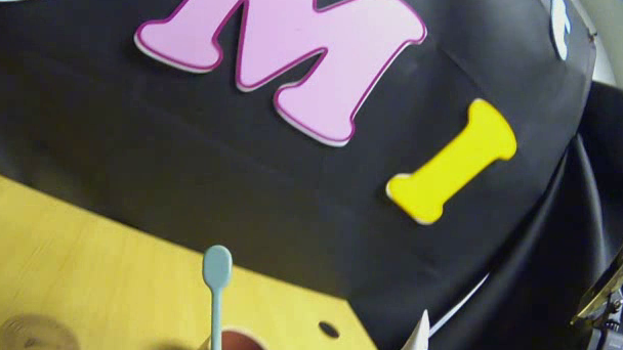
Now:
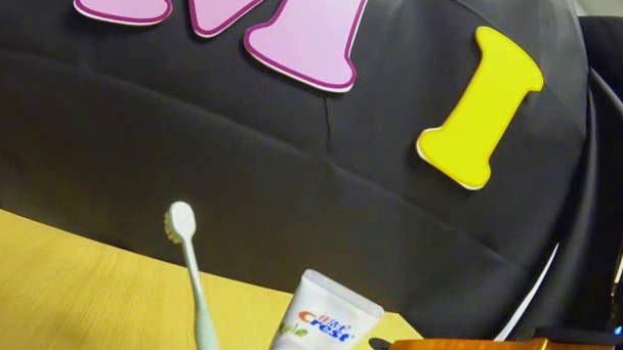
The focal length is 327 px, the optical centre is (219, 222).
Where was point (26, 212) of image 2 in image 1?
[62, 200]
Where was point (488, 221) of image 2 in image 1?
[433, 246]
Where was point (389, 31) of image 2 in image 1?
[396, 92]
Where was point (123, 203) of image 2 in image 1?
[147, 199]
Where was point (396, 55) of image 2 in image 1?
[392, 118]
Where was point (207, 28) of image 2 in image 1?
[247, 82]
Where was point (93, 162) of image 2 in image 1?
[132, 172]
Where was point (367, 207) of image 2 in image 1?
[336, 226]
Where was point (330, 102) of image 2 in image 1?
[328, 152]
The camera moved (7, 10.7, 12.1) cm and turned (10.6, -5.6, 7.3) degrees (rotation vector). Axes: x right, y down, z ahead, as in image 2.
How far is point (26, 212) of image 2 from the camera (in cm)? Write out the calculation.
Same point in image 1: (62, 200)
Lens distortion: too large to triangulate
Depth ≈ 43.6 cm
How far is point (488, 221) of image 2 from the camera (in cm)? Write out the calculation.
Same point in image 1: (433, 246)
Lens distortion: too large to triangulate
Depth ≈ 43.6 cm
